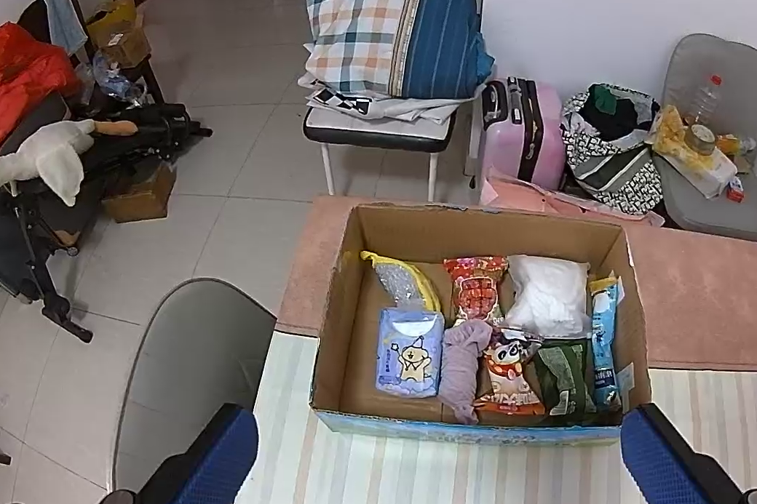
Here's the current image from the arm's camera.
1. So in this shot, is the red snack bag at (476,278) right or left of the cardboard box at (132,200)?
right
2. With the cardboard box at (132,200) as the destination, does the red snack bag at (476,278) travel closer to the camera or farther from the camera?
farther
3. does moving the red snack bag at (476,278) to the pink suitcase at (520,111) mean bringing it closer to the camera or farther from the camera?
farther
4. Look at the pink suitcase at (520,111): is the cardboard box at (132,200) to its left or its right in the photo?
left
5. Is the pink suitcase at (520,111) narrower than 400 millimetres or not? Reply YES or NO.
YES
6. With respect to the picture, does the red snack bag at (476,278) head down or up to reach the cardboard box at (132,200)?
up
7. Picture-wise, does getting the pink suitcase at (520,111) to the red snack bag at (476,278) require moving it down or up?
down
